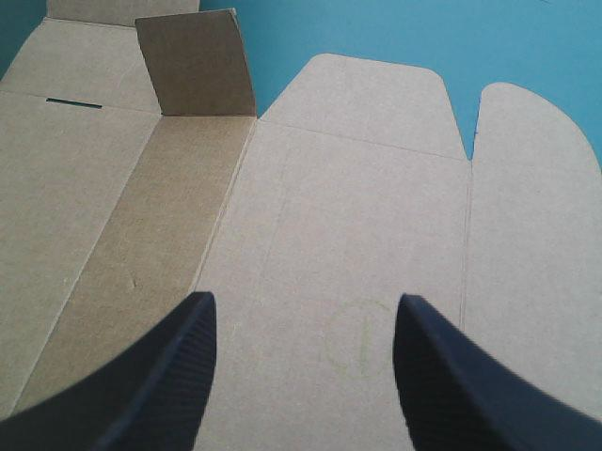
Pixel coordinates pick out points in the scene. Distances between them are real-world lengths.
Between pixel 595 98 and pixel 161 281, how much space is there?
0.397m

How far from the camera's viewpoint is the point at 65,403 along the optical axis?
2.77 inches

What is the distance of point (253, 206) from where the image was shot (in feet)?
1.227

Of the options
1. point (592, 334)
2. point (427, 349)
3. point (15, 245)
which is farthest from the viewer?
point (15, 245)

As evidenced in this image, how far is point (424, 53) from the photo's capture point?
456 mm

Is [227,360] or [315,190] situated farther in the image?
[315,190]

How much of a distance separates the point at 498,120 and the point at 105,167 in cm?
34.5

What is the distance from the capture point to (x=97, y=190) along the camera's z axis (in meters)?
0.398

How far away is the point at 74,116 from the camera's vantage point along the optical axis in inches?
17.68

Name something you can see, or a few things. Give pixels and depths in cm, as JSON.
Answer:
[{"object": "lid", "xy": [357, 216], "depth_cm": 36.3}]

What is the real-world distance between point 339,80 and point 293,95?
0.046m

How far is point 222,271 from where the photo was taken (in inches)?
13.59

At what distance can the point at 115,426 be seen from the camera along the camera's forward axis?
0.064m

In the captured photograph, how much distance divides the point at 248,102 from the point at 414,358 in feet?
1.124

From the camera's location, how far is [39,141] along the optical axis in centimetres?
43.6

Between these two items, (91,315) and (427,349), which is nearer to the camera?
(427,349)

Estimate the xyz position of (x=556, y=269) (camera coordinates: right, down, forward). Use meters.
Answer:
(0.181, 0.046, 0.330)

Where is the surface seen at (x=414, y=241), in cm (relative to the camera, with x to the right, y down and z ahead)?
(8.6, 2.8, 34.9)
